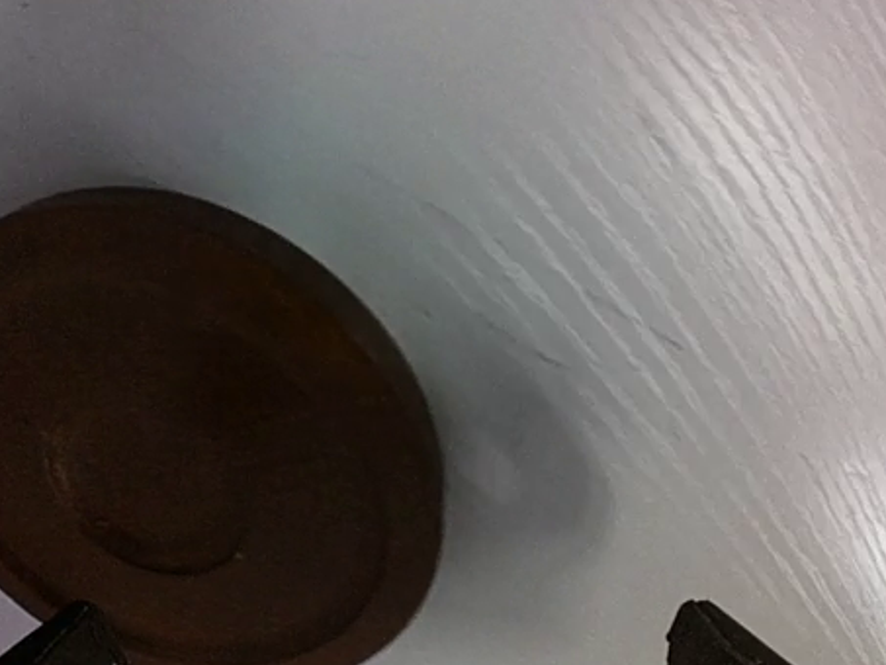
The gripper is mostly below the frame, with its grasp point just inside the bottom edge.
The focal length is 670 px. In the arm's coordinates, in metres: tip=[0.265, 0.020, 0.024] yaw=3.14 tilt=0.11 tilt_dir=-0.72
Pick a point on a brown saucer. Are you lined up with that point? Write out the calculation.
Brown saucer: pixel (169, 429)
Spot straight below the gripper: (404, 558)
Offset right in the picture: about -0.040 m
Offset up in the picture: about 0.025 m
Picture right, in the arm's axes = (cos(yaw), sin(yaw)) = (cos(3.14), sin(3.14)) = (-1.000, 0.002)
Picture up, in the arm's axes = (-sin(yaw), cos(yaw)) = (-0.002, -1.000)
Move = offset right * picture right + offset up * picture up = -0.040 * (-1.000, 0.002) + 0.025 * (-0.002, -1.000) = (0.040, -0.025) m
New position = tip + move = (0.265, 0.020) + (0.040, -0.025) = (0.305, -0.005) m
Distance to move = sqrt(0.040^2 + (-0.025)^2) = 0.047 m
Lined up (within 0.02 m)? 0.047 >= 0.02, so no
